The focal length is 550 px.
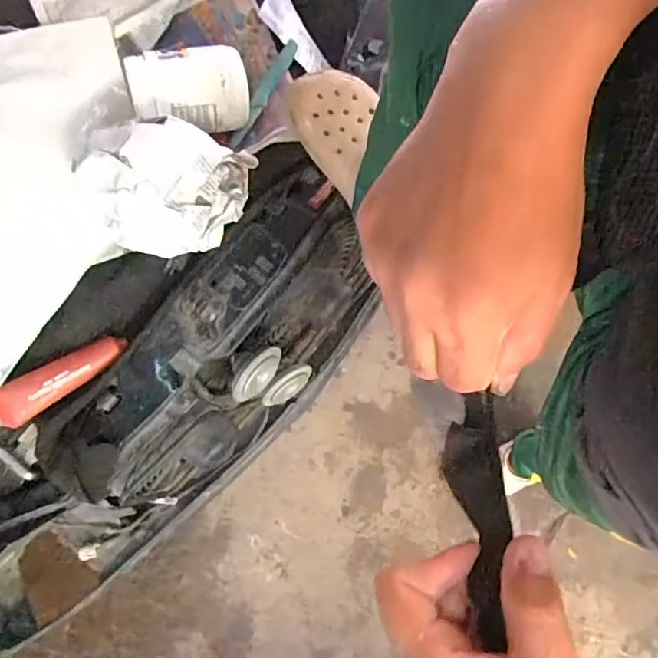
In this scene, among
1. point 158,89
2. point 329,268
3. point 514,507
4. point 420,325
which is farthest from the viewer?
point 514,507

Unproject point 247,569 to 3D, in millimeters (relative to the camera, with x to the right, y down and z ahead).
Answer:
(-195, 575, 1318)

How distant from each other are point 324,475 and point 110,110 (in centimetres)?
94.6

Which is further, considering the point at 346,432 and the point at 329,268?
the point at 346,432

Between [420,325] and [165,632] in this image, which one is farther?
[165,632]

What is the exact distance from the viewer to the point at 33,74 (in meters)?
0.704

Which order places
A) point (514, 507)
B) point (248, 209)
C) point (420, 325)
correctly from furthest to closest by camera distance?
1. point (514, 507)
2. point (248, 209)
3. point (420, 325)

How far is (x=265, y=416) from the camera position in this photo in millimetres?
943

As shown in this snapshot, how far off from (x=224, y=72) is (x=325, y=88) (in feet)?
0.410

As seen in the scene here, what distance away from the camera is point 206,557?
1.317 m

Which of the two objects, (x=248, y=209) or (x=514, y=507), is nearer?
(x=248, y=209)

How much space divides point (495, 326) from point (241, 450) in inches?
30.61

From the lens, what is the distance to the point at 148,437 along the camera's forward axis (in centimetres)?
70.5

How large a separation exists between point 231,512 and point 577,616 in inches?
33.04

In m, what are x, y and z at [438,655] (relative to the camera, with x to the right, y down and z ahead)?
(0.042, 0.126, 0.213)

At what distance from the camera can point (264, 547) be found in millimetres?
1334

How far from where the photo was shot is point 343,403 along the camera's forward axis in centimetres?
137.5

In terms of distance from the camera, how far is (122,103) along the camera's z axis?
0.703m

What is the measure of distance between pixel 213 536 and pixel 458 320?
127.0 cm

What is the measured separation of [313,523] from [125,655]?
0.535 meters

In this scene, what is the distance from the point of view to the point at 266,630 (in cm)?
129.2

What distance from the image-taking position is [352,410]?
137.4 cm

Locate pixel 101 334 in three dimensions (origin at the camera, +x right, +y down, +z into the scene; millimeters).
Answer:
(-285, 7, 690)
